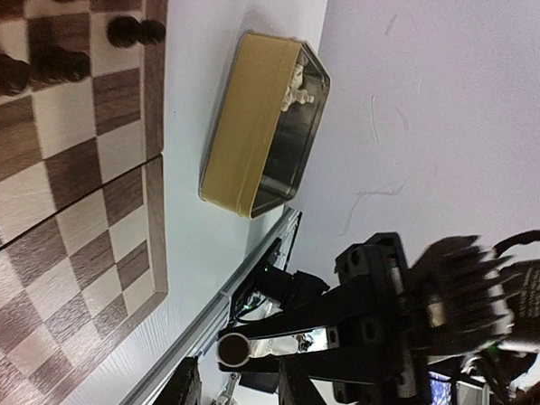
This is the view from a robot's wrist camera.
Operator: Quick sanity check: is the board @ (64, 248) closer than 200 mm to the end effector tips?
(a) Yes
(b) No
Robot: a
